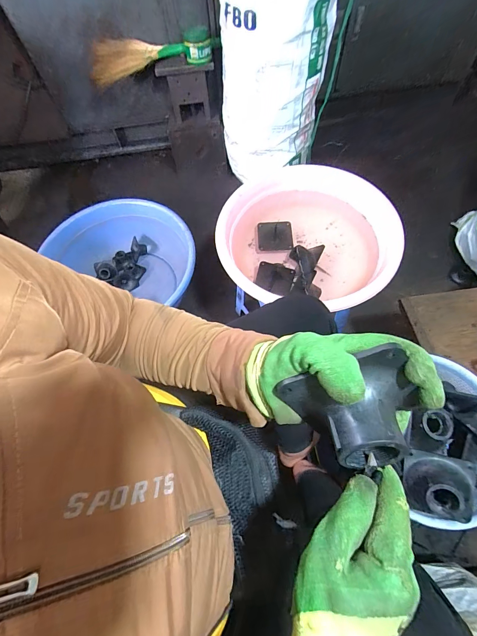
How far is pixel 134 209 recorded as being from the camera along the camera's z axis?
51.43 inches

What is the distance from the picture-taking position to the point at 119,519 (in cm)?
16.7

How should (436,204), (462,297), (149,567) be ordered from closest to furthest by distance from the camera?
(149,567) → (462,297) → (436,204)

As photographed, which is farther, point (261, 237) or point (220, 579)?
point (261, 237)

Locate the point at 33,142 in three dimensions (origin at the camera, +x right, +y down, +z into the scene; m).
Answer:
(-1.156, -0.992, 1.706)

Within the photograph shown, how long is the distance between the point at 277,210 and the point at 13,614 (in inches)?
34.21

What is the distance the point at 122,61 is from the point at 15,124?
78.9 centimetres

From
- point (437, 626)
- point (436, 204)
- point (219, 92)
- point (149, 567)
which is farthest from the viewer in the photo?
point (436, 204)

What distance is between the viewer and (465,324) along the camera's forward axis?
0.737 metres

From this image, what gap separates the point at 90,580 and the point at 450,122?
7.064ft

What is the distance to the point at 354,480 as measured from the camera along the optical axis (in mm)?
213

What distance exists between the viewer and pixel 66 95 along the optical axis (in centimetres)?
151.9

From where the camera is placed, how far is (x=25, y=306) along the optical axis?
178 mm

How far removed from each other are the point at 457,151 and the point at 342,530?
6.481 feet

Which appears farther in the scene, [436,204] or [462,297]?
[436,204]

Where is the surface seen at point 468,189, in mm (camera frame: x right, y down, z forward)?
(1154, -642, 1516)

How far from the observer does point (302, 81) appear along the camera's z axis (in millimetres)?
1115

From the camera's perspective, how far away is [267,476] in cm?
31.7

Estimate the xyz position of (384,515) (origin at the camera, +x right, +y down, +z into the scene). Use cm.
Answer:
(9.5, 12.7, 19.5)

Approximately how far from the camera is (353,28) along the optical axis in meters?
1.303

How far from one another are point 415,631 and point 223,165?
1.740 meters

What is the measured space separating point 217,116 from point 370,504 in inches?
63.62

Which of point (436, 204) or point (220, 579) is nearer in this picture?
point (220, 579)
